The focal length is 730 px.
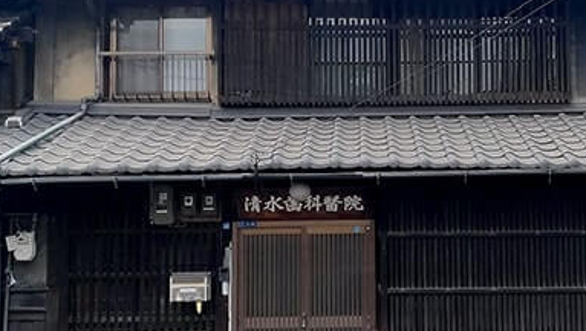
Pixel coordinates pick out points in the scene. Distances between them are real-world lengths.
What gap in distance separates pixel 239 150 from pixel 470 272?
3.24m

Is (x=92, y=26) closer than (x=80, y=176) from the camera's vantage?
No

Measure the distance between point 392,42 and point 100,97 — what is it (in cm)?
411

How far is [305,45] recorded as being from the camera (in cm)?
1031

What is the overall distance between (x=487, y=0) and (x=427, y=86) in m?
1.51

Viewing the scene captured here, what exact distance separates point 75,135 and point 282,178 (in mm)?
2834

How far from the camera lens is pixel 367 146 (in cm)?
892

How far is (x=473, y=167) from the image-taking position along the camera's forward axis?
824 centimetres

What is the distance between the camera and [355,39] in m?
10.3

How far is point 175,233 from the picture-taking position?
9.56 metres

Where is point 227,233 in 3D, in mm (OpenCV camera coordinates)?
(-815, 864, 9488)

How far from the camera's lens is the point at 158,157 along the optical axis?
29.2 feet

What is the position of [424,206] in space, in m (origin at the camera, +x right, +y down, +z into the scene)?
(1.67, 0.51, 9.15)

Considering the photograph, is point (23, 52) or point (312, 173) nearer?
point (312, 173)

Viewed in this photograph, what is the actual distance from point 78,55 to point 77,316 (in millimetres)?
3562

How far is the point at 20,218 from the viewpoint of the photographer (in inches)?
382

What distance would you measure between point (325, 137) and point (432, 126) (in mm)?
1480

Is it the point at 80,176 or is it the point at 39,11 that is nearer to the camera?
the point at 80,176

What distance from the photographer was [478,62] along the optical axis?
33.3 ft

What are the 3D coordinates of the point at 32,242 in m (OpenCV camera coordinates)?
(-3.21, 0.96, 9.58)

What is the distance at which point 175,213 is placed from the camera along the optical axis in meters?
9.43
